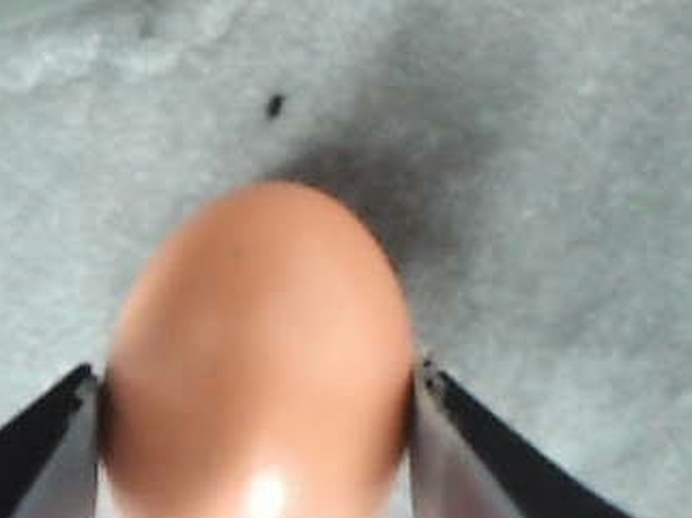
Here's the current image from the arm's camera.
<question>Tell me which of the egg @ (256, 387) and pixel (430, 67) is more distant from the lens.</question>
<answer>Pixel (430, 67)</answer>
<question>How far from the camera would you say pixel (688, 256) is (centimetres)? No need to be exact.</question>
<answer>About 15 cm</answer>
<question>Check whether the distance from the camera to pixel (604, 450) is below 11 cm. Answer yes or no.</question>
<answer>No</answer>
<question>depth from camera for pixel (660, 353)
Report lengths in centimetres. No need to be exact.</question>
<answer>About 15 cm</answer>
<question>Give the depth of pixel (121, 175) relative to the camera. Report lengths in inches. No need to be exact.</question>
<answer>About 6 in</answer>
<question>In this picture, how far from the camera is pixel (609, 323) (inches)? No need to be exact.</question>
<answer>About 6 in</answer>
